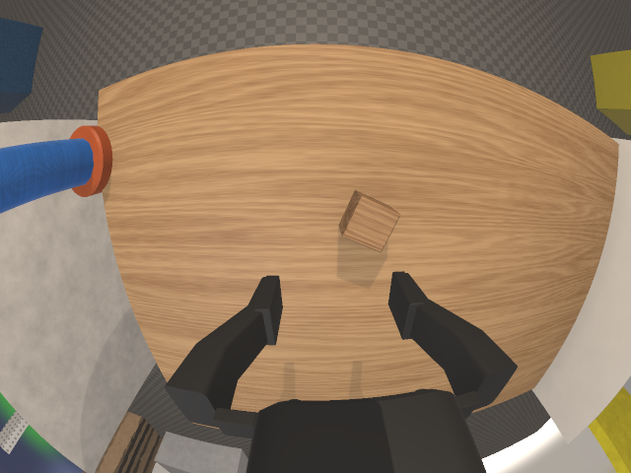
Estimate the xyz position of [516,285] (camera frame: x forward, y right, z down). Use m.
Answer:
(0.272, 0.291, 0.071)

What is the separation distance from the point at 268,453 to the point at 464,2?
4.852 feet

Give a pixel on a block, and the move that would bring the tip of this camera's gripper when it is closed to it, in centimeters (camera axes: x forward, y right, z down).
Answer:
[368, 222], offset (5.8, 3.1, -4.5)

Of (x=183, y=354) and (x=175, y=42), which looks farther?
(x=175, y=42)

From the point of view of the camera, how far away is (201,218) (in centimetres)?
24.0

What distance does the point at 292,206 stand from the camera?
237mm

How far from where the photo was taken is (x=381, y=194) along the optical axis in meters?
0.233

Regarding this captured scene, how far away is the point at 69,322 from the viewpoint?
0.917 ft

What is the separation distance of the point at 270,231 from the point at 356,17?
101.2cm

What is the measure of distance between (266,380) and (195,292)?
17.2cm

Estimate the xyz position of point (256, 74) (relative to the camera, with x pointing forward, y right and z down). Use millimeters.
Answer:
(194, -55, -153)

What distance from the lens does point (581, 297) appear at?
0.959ft

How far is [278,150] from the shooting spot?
0.719ft

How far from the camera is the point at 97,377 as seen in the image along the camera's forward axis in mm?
316

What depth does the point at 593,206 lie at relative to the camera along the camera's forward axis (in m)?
0.230

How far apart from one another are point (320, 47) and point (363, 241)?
187mm

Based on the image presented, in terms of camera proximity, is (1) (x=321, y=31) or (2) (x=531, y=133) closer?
(2) (x=531, y=133)

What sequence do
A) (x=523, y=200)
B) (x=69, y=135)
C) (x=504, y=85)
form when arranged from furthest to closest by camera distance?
1. (x=69, y=135)
2. (x=523, y=200)
3. (x=504, y=85)
